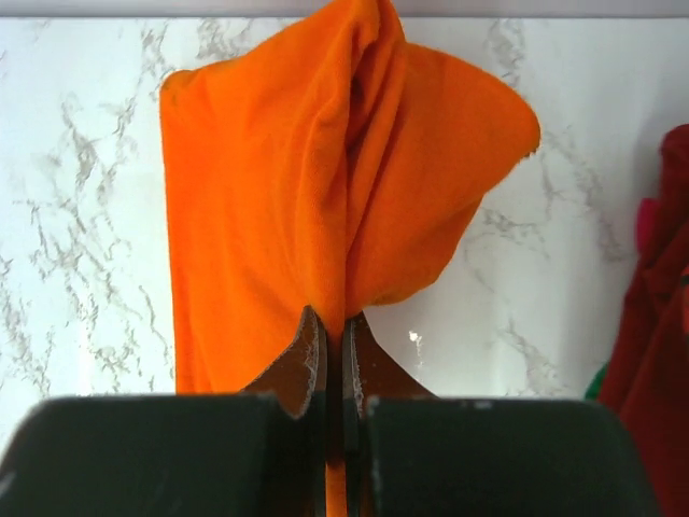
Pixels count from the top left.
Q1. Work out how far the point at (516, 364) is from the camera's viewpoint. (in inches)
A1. 9.6 inches

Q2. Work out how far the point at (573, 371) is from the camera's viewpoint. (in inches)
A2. 9.5 inches

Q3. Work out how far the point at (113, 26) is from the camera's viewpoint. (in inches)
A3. 10.1 inches

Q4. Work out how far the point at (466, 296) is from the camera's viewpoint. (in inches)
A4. 9.6 inches

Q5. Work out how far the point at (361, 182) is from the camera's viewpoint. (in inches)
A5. 5.0 inches

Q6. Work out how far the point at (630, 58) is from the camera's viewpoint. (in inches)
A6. 9.0 inches

